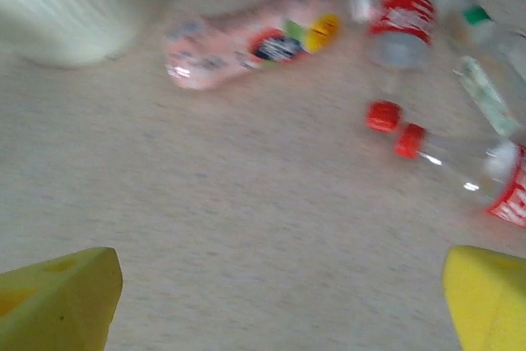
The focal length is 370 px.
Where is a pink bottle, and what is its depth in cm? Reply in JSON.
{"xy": [245, 45], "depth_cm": 34.9}
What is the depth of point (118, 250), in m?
0.339
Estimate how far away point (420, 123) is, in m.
0.359
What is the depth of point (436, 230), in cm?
32.3
